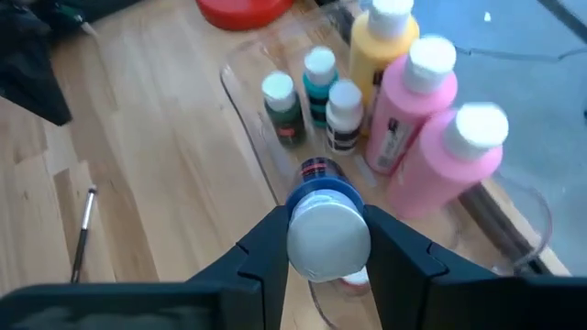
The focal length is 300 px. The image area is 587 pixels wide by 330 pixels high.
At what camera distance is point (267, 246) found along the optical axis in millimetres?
71

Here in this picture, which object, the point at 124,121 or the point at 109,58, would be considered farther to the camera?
the point at 109,58

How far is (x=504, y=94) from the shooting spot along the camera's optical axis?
1.249 m

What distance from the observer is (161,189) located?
344 mm

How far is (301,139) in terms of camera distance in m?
0.333

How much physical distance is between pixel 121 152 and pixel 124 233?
0.334ft

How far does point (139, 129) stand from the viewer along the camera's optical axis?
375 mm

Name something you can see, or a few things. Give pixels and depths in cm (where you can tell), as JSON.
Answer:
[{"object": "clear bin", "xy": [245, 104]}, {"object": "yellow bottle", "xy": [381, 46], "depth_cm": 20.9}, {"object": "white cap", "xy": [327, 240], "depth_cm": 8.9}]

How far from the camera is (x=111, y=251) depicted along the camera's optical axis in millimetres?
325

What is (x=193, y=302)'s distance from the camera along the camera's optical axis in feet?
0.112

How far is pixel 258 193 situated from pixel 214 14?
25.8 cm

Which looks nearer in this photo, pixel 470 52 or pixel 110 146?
pixel 110 146

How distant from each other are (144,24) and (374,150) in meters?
0.391

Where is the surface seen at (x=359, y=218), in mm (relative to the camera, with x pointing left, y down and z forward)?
(-18, 16, 89)

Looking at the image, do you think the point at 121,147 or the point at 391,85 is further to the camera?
the point at 121,147

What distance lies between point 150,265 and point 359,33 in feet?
0.999

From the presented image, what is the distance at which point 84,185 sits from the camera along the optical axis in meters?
0.356

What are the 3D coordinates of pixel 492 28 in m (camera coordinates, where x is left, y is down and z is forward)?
(-0.898, -0.635, 1.368)
